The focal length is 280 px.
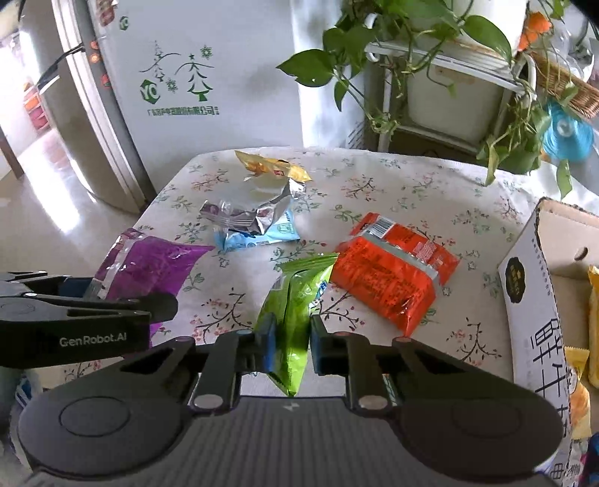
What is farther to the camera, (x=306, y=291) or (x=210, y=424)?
(x=306, y=291)

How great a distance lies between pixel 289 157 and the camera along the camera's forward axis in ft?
1.244

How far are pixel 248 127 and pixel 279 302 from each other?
14.06 inches

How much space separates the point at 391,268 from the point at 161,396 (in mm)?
181

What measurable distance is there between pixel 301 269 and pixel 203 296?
0.127 m

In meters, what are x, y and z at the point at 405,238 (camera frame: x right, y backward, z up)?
(0.097, -0.222, 0.014)

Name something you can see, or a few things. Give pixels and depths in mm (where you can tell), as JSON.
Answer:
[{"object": "floral tablecloth", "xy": [393, 187], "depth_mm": 315}, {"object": "white cardboard box", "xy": [539, 299]}, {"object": "orange-red bag", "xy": [393, 270], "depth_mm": 198}, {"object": "plant rack", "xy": [463, 65], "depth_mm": 218}, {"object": "green snack bag", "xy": [295, 299], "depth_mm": 126}]

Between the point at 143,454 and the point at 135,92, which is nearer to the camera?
the point at 143,454

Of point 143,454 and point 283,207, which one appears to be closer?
point 143,454

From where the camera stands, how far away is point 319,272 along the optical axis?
0.133 metres

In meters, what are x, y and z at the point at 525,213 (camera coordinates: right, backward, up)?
(0.314, -0.272, 0.057)

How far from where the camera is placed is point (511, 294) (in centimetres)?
17.7

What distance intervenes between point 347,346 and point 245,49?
37.9 centimetres

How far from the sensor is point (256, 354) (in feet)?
0.303

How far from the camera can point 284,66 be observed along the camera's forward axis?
26.2 cm

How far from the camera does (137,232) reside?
197mm

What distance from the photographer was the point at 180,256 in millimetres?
186

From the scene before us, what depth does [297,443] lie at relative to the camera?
0.144 feet
